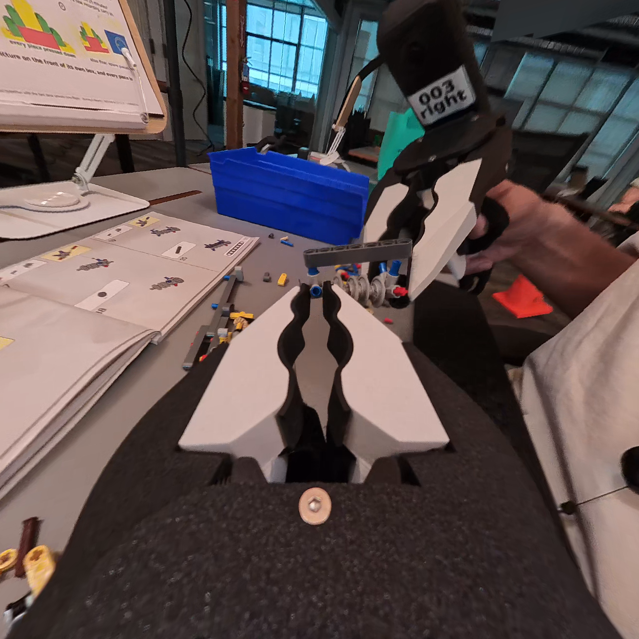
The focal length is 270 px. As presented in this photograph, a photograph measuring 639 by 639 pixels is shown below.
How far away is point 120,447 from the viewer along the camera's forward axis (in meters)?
0.063

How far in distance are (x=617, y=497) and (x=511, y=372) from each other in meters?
0.159

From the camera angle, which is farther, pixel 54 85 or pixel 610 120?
pixel 610 120

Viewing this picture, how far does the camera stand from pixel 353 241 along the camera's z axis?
1.806ft

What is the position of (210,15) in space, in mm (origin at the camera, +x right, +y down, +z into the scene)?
(-1773, -4954, 4373)

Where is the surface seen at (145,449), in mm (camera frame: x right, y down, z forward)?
(-41, 30, 63)

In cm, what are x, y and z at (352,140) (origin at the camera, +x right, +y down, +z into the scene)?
(45.9, -250.2, 375.7)

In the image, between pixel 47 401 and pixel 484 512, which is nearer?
pixel 484 512

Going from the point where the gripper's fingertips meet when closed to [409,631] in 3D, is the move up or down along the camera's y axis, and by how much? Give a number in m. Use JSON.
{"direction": "down", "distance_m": 0.057}

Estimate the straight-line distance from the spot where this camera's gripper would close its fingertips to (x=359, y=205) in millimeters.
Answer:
362

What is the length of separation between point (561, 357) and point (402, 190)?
21.1 centimetres

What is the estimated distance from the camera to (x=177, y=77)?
0.645 m

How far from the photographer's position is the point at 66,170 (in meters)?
2.313

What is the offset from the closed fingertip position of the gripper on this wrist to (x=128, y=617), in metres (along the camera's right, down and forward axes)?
(-0.027, 0.057, -0.115)

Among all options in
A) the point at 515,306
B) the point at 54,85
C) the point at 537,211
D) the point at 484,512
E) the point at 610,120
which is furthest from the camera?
the point at 610,120

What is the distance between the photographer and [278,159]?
629 millimetres

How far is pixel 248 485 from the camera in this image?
0.052m

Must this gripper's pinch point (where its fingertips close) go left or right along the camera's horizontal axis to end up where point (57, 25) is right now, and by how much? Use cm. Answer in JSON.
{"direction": "left", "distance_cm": 31.0}

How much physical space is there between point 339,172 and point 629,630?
27.66 inches

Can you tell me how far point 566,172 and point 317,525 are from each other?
6803 mm

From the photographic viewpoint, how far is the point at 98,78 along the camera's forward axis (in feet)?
1.167

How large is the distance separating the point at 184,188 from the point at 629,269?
737 mm

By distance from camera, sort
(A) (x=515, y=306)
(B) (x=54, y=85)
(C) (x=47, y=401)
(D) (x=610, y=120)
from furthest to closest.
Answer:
(D) (x=610, y=120) > (A) (x=515, y=306) > (B) (x=54, y=85) > (C) (x=47, y=401)

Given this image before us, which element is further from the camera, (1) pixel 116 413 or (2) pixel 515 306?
(2) pixel 515 306

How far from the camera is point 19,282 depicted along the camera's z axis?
265 mm

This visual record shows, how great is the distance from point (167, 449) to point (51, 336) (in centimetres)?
23.4

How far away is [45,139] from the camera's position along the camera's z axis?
2.729 meters
